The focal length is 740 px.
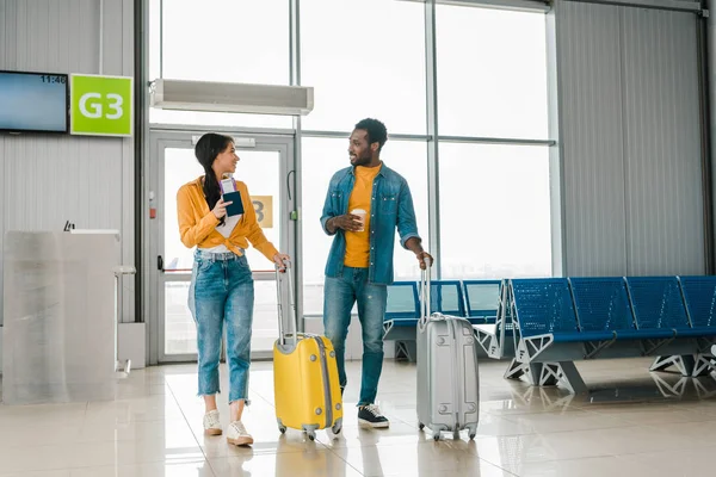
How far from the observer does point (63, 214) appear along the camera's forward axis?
6.90 m

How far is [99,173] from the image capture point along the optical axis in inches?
277

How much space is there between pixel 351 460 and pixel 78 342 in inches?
102

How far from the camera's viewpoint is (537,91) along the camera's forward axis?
8711 mm

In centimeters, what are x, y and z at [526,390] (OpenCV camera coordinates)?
(121, 109, 531)

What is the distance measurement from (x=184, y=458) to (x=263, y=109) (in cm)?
475

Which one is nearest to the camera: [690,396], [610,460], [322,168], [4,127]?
[610,460]

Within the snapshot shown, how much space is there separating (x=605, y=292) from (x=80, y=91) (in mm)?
4946

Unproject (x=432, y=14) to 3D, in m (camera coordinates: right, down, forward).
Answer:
(0.83, -2.49, 8.23)

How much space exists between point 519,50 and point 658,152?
2116 mm

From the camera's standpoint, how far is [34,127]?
6.76 m

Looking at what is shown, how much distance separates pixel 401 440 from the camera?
3.56 meters

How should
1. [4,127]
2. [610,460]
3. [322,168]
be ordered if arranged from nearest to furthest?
[610,460] → [4,127] → [322,168]

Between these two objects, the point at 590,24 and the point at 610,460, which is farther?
the point at 590,24

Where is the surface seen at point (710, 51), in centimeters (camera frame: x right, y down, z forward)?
(436, -231, 916)

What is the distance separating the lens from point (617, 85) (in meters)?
8.86

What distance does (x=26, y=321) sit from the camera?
489 cm

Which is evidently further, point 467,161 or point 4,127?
point 467,161

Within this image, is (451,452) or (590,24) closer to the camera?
(451,452)

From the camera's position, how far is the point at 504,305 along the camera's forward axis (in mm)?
5441

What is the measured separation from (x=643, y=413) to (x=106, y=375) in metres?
3.43

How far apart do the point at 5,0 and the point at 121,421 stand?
4.61 m

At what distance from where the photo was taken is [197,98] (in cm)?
715
